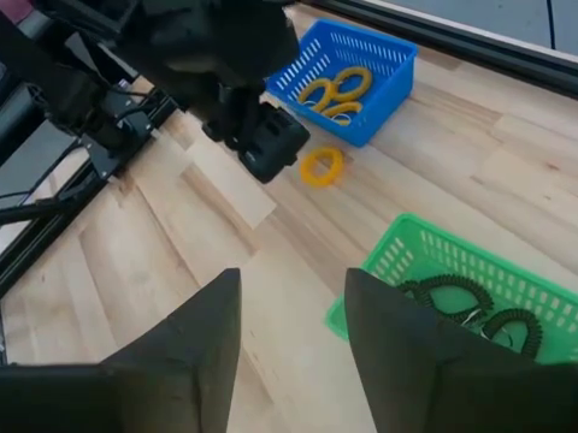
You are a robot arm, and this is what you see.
**Checking: how far is pixel (354, 411) from pixel (60, 255) in inches?**
21.1 in

**Give the depth of pixel (354, 411) relative to the camera. (Unit: inches)**
13.0 in

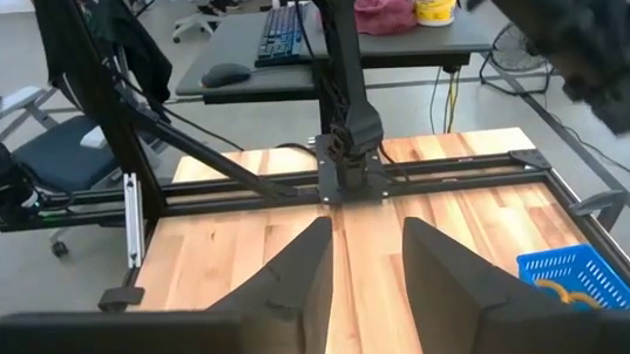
**Checking: how far is pixel (291, 162) from pixel (560, 102) in inches?**
98.5 in

**Give the depth of pixel (345, 36) relative to the camera. (Unit: inches)**
20.9 in

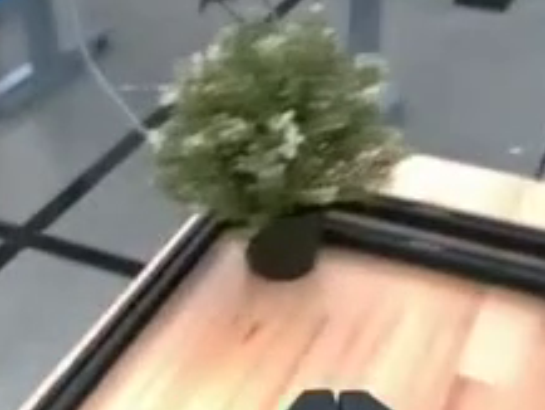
**Checking: how far is pixel (141, 333) from pixel (31, 79) in inches?**
96.9 in

**Give the depth of pixel (174, 6) relative to the camera. (Unit: inches)**
140.9 in

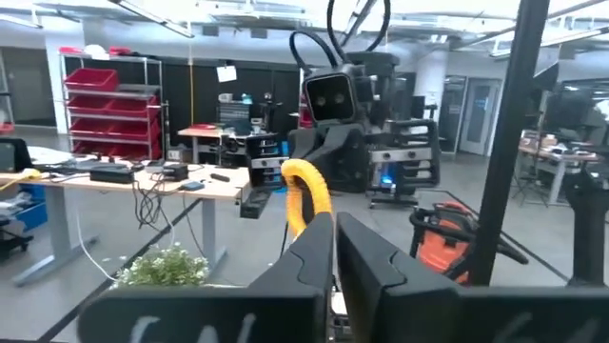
**Checking: how far is pixel (254, 252) from pixel (409, 149) in inches?**
107.2 in

**Give the depth of pixel (147, 270) relative to the camera. (Unit: inches)**
22.6 in

